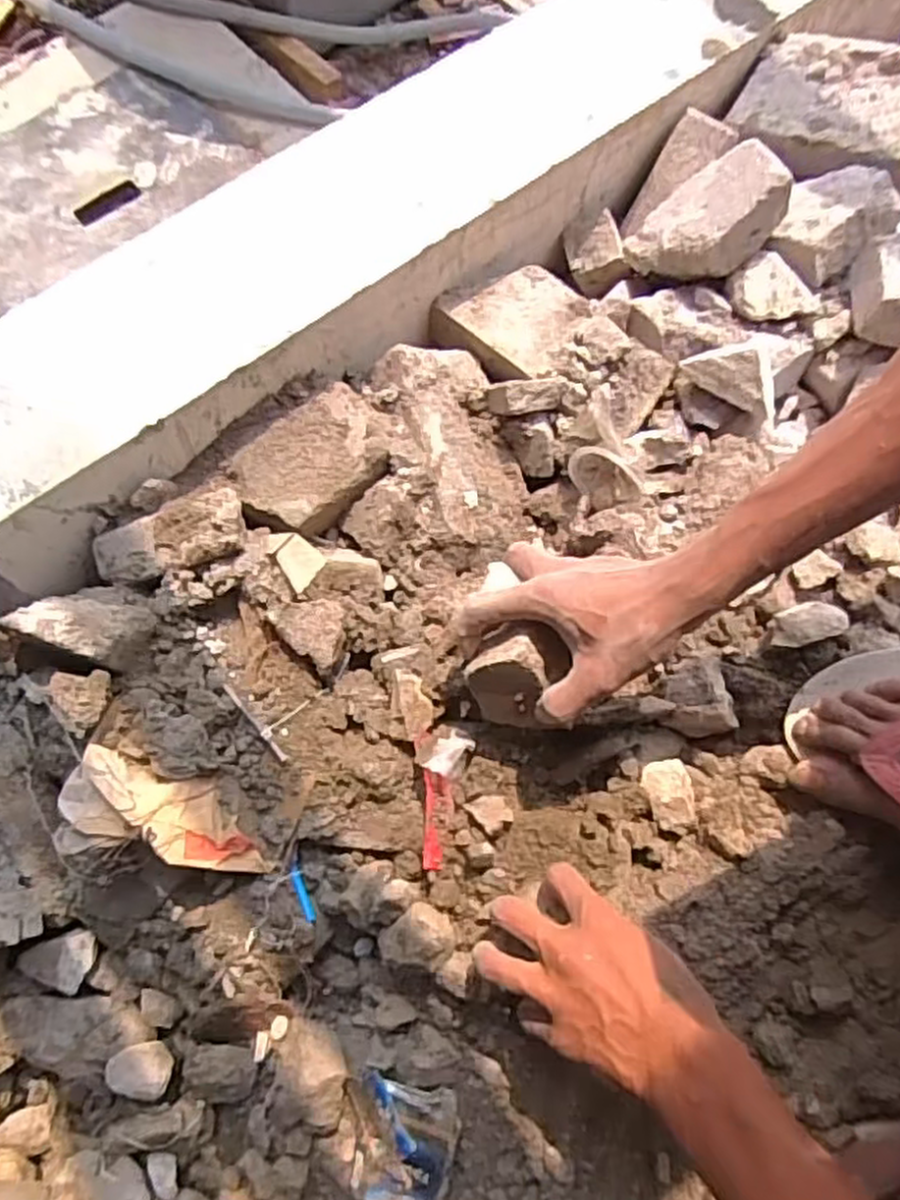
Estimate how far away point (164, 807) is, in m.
0.520
